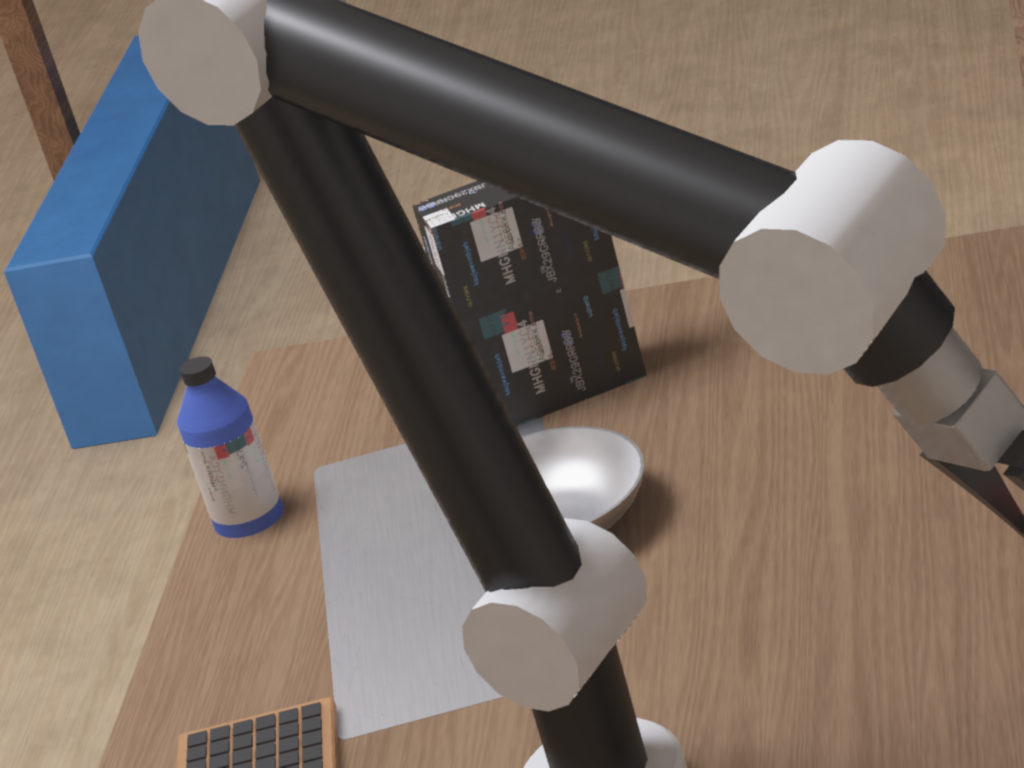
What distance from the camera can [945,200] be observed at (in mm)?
3969

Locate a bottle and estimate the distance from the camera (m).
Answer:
(226,453), 2.357 m

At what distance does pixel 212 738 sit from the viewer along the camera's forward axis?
2111 mm

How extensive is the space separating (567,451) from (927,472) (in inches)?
12.74

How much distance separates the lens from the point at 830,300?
56.32 inches

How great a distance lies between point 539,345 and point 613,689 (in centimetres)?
61.0

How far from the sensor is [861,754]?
6.318ft

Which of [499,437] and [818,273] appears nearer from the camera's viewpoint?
[818,273]

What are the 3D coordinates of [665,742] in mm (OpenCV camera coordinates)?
(113, 263, 1936)

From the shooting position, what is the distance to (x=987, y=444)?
151.2 cm

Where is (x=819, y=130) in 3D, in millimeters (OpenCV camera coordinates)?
(499, -412, 4280)

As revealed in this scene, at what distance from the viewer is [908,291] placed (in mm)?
1464

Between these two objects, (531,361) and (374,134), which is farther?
(531,361)

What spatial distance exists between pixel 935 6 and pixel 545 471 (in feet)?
8.111

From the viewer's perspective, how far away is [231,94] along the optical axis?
1.671 m

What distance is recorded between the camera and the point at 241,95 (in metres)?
1.667

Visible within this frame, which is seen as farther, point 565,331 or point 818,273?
point 565,331

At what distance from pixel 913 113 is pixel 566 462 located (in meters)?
2.066
